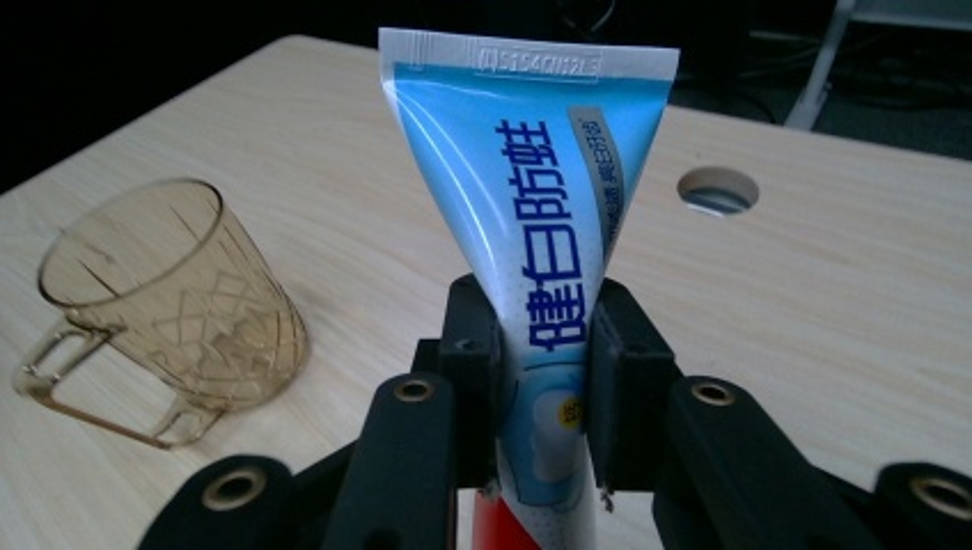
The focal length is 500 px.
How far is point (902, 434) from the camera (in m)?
0.209
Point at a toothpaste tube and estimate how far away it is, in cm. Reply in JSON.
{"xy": [528, 115], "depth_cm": 9.0}
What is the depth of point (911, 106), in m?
1.382
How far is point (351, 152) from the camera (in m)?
0.415
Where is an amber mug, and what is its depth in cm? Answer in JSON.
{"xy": [159, 285], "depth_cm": 19.2}
